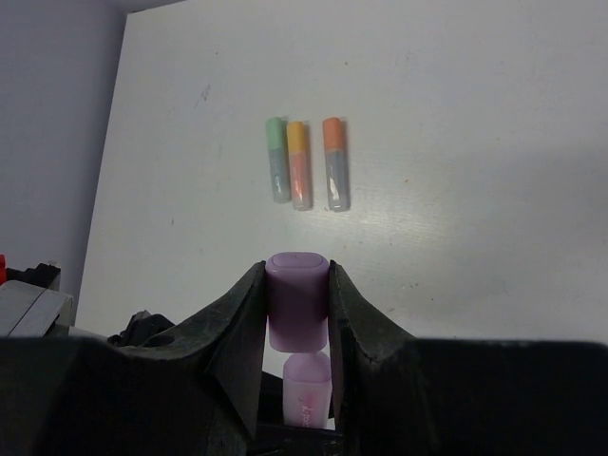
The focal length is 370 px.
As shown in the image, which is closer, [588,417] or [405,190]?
[588,417]

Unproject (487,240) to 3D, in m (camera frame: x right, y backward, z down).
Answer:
(0.185, -0.391, 0.015)

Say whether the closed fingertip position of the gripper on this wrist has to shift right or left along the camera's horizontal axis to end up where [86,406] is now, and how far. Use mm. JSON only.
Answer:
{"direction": "left", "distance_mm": 16}

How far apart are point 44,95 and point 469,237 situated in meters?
0.73

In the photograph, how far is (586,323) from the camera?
34.5 centimetres

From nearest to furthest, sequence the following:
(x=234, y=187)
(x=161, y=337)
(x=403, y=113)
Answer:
(x=161, y=337) → (x=403, y=113) → (x=234, y=187)

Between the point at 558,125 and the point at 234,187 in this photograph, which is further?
the point at 234,187

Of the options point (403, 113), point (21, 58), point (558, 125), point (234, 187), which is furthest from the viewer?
point (21, 58)

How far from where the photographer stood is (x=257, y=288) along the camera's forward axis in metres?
0.12

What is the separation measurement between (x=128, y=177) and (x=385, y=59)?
1.600 ft

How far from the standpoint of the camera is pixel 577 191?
35.8 centimetres

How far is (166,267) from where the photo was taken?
0.61 m

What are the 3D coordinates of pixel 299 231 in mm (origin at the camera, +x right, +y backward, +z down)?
(-16, -497, 7)

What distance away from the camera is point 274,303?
13.6 cm

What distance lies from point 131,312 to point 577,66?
27.69 inches

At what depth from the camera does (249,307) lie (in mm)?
102

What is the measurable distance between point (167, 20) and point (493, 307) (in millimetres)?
698

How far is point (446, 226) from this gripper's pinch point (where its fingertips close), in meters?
0.30

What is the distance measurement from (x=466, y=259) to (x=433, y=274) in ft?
0.13

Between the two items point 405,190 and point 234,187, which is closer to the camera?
point 405,190

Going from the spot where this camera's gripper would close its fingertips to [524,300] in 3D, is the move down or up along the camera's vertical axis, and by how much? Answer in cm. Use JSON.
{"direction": "down", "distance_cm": 5.6}

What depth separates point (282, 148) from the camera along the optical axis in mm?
508

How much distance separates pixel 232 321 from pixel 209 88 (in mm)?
587

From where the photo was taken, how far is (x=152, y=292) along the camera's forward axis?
0.62 meters

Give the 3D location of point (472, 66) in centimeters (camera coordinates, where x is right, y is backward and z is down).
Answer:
(18.0, -41.5, -17.8)

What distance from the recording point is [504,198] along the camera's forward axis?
38.8 centimetres

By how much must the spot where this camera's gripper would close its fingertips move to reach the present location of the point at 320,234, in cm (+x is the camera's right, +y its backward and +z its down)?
(1.7, -33.4, -0.8)
